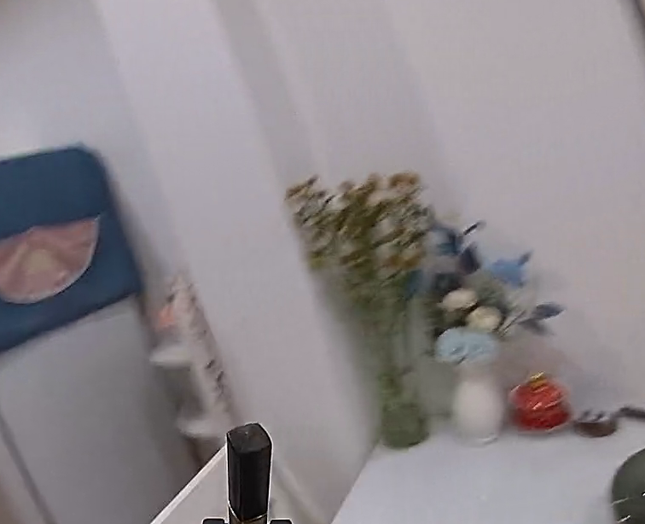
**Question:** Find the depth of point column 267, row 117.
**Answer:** 891 millimetres

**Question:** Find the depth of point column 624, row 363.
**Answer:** 893 millimetres

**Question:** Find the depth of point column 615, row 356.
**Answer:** 898 millimetres

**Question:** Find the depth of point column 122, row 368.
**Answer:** 1153 millimetres

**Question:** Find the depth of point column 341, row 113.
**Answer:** 993 millimetres

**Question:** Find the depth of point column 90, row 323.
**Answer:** 1093 millimetres

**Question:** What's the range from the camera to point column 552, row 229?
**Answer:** 903 millimetres

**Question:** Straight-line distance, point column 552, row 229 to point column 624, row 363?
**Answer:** 291 millimetres

